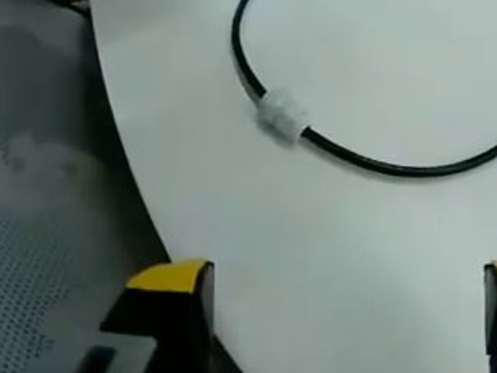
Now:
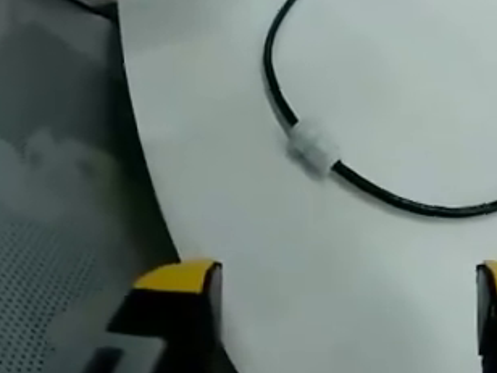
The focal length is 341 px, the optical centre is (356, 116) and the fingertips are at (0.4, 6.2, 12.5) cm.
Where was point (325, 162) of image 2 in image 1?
[294, 129]
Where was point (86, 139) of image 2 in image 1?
[67, 140]
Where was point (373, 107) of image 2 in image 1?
[340, 75]
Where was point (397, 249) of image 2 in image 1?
[372, 213]
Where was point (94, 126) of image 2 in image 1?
[73, 121]
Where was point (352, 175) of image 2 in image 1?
[322, 140]
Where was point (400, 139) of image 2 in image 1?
[369, 104]
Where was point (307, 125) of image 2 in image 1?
[275, 95]
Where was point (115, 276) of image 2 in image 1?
[104, 272]
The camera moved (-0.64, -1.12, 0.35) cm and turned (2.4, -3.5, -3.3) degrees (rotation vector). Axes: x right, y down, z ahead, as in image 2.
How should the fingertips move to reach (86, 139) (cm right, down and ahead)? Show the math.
In image 1: (67, 140)
Lens distortion: too large to triangulate
Estimated depth ~ 18.7 cm
Right of the camera ~ -19.3 cm
Down from the camera ~ 1.7 cm
From the fingertips = (right, down, depth) - fingertips = (-19.3, 1.7, 18.7) - (0.4, 6.2, 12.5) = (-19.7, -4.5, 6.2) cm
Between the fingers? no
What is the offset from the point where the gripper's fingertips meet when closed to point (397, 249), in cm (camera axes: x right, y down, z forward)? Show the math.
In image 1: (372, 213)
Lens distortion: too large to triangulate
Estimated depth ~ 17.8 cm
Right of the camera ~ 2.3 cm
Down from the camera ~ 7.4 cm
From the fingertips = (right, down, depth) - fingertips = (2.3, 7.4, 17.8) - (0.4, 6.2, 12.5) = (1.9, 1.2, 5.3) cm
Between the fingers? no
